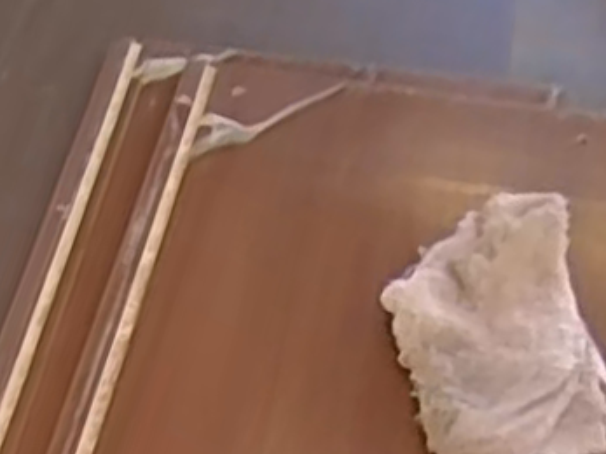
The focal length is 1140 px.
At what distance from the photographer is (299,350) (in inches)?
31.13

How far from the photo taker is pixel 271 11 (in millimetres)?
1113

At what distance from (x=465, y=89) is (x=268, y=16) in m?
0.269

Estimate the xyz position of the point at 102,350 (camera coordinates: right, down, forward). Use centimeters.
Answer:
(-13.6, 8.4, 76.8)

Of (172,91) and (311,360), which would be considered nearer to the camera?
(311,360)

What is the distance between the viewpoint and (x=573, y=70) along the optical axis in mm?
1882

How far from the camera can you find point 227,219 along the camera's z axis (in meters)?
0.841

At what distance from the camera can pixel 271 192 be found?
860 mm

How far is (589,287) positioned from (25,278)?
0.402 meters

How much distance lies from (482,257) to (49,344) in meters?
0.303

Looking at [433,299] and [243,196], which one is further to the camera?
[243,196]

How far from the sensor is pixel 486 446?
2.286 ft

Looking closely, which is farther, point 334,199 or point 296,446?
point 334,199

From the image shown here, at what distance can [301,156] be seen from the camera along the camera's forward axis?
879 millimetres

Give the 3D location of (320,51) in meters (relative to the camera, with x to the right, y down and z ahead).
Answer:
(0.017, -0.174, 1.123)

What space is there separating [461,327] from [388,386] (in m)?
0.062

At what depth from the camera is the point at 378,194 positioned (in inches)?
34.60

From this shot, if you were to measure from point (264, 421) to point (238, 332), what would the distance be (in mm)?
71

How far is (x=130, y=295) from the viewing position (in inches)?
31.06

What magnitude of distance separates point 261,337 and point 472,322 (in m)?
0.143

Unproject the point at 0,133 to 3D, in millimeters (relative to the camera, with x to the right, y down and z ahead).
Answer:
(-249, -77, 918)
